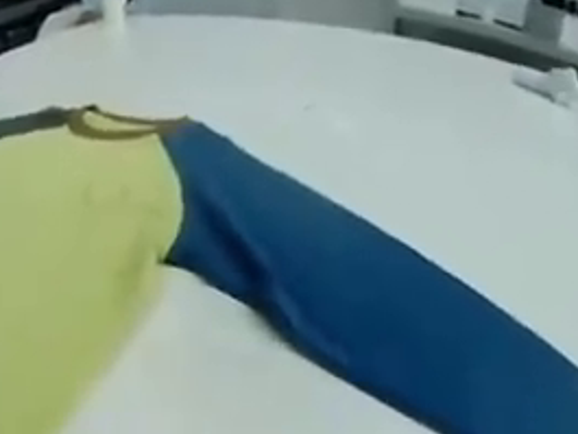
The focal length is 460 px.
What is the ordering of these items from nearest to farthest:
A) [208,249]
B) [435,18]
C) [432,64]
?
[208,249] → [432,64] → [435,18]

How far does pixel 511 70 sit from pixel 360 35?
32.9 centimetres

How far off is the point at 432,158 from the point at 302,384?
29.7 cm

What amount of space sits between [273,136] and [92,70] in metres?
0.376

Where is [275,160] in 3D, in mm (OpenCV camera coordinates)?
(-11, -50, 403)

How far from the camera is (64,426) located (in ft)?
0.571

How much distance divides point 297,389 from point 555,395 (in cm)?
14.4

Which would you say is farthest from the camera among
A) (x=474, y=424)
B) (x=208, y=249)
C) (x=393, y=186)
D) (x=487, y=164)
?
(x=487, y=164)

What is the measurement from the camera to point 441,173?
0.410 m

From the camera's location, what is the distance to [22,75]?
0.647 metres

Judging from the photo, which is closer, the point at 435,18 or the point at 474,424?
the point at 474,424

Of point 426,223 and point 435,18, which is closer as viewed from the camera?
point 426,223

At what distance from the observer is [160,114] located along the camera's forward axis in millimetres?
485

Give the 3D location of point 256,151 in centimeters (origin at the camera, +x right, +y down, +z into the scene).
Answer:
(-2.8, -5.9, 41.4)

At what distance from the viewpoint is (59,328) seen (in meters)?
0.219

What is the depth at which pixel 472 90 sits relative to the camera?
66.9 cm

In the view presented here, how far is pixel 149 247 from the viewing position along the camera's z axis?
0.924 ft

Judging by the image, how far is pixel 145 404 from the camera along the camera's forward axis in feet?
0.627

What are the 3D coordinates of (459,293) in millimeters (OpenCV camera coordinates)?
(107, 45, 271)

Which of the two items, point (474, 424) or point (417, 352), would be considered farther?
point (417, 352)

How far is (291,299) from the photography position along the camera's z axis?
0.830 ft

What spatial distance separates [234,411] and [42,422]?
0.090 m

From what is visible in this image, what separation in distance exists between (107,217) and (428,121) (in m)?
0.382
